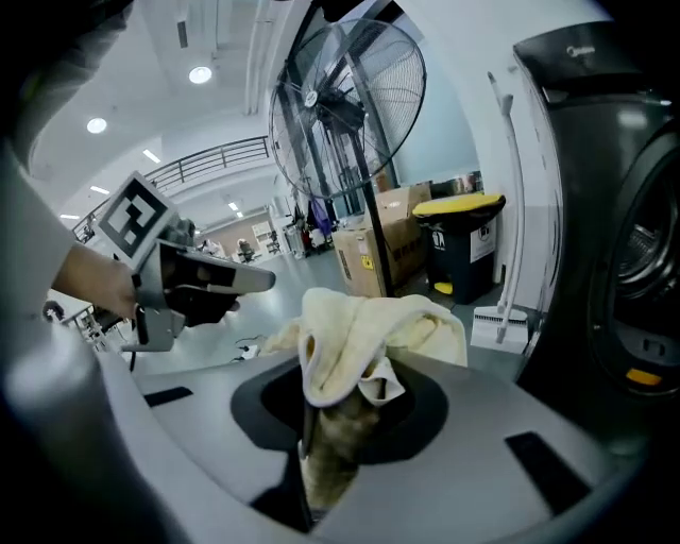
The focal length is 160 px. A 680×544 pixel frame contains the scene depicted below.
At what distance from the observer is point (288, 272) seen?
239.8 cm

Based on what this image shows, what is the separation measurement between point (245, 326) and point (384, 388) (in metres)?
1.425

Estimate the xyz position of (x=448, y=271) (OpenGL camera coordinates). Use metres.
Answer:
(0.585, -0.031, -0.790)

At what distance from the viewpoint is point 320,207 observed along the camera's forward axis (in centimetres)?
285.5

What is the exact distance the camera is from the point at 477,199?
23.18 inches

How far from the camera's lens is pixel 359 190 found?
2.163 meters

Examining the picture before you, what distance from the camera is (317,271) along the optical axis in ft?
6.688

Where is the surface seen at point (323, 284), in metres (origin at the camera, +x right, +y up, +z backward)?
(-0.192, -0.183, -1.587)

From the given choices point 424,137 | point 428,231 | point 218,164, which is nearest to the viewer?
point 428,231

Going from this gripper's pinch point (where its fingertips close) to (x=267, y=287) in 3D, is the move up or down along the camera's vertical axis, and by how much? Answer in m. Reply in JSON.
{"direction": "up", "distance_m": 0.026}

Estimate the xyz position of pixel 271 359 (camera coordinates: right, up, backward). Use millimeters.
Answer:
(-39, -51, -76)

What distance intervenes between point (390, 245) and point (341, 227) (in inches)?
24.42

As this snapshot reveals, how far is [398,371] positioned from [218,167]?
18.029 ft

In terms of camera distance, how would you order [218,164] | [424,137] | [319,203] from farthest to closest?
[218,164] > [319,203] > [424,137]

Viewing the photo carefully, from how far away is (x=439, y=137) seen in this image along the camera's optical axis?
990 mm

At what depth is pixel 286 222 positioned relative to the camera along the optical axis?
4153mm

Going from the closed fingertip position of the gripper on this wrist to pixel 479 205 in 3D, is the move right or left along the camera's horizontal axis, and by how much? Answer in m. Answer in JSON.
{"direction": "right", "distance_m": 0.611}

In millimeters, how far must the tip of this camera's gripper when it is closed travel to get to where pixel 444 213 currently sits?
758

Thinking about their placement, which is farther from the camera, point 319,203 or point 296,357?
point 319,203

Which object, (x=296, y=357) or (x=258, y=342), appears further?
(x=258, y=342)

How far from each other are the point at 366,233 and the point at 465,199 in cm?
53.4

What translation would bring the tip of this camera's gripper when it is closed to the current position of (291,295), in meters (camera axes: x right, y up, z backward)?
(-0.495, -0.242, -1.415)

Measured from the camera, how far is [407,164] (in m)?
1.383

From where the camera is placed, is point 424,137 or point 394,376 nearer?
point 394,376

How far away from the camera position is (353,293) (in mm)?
1245

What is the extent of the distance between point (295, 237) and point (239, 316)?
2.209 metres

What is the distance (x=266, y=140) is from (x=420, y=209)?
5.178m
